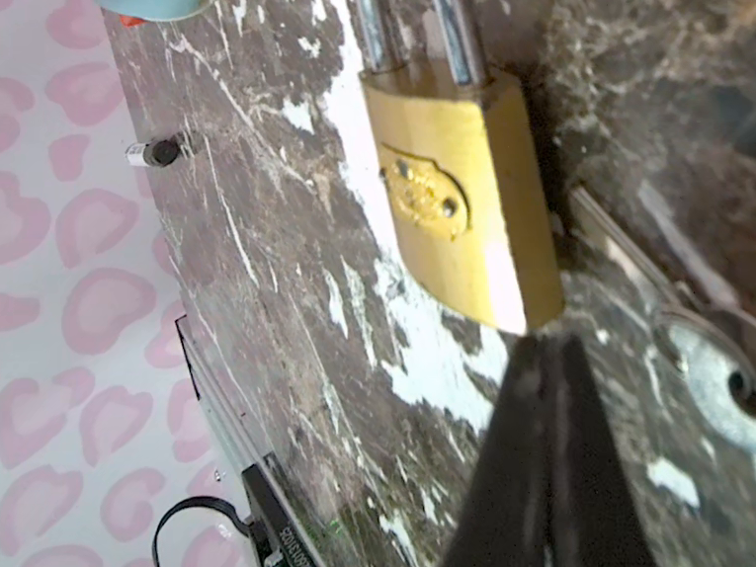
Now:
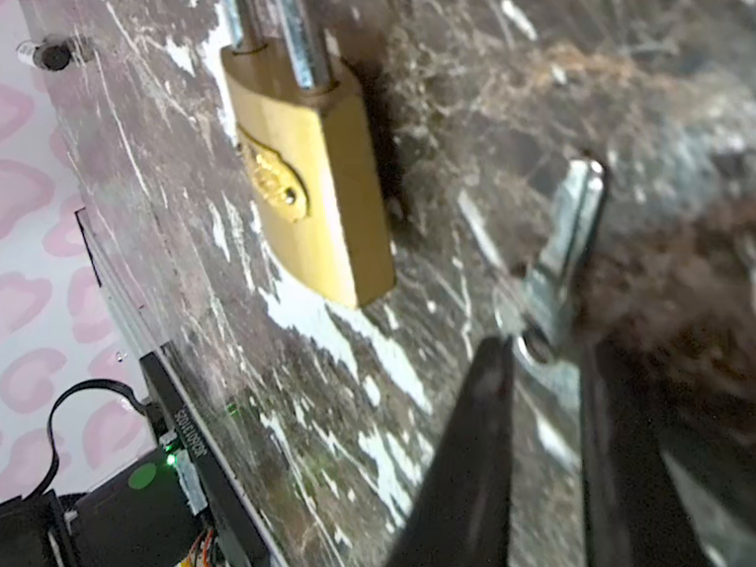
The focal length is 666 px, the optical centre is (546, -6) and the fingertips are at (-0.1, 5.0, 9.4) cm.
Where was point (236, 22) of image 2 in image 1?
[375, 40]
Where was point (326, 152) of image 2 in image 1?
[488, 150]
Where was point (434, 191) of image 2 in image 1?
[606, 190]
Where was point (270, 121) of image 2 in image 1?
[421, 129]
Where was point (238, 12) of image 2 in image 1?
[378, 28]
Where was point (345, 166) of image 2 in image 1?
[508, 166]
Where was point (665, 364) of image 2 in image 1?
out of view
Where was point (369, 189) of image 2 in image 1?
[533, 194]
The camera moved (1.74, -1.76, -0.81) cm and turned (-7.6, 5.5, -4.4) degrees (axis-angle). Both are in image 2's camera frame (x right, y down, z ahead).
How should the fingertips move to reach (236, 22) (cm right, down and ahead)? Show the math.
In image 1: (375, 40)
Lens distortion: small
With the camera's turn undone = (375, 40) rotated by (7.6, -5.5, 4.4) degrees = (305, -65)
Parallax in y = -65 − 22 = -87 px
Pixels from centre = -65 − (-6) = -59 px
Depth = (focal length × move down − pixels from centre × move ahead) / parallax = (666 × (-1.76) − (-59) × (-0.81)) / (-87) = (-1172.16 − 47.79) / (-87) = -1219.95 / (-87) = 14.0 cm
Right of the camera = (x − centre x) × depth / focal length = (236 − 546) × 14.0 / 666 = -6.5 cm
Down from the camera = (y − centre y) × depth / focal length = (22 − (-6)) × 14.0 / 666 = 0.6 cm
From the fingertips = (right, down, depth) − fingertips = (-6.5, 0.6, 14.0) − (-0.1, 5.0, 9.4) = (-6.4, -4.4, 4.6) cm
Would closing now pinch that exact spot? no
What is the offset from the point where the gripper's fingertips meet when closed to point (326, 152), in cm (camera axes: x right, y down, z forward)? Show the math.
In image 1: (488, 150)
Lens distortion: small
With the camera's turn undone = (488, 150) rotated by (7.6, -5.5, 4.4) degrees = (416, 53)
Parallax in y = 53 − 152 = -99 px
Pixels from centre = 53 − (-6) = 59 px
Depth = (focal length × move down − pixels from centre × move ahead) / parallax = (666 × (-1.76) − 59 × (-0.81)) / (-99) = (-1172.16 − (-47.79)) / (-99) = -1124.37 / (-99) = 11.4 cm
Right of the camera ≈ -3.7 cm
Down from the camera ≈ 2.5 cm
From the fingertips = (right, down, depth) − fingertips = (-3.7, 2.5, 11.4) − (-0.1, 5.0, 9.4) = (-3.6, -2.5, 2.0) cm
Would closing now pinch that exact spot? no
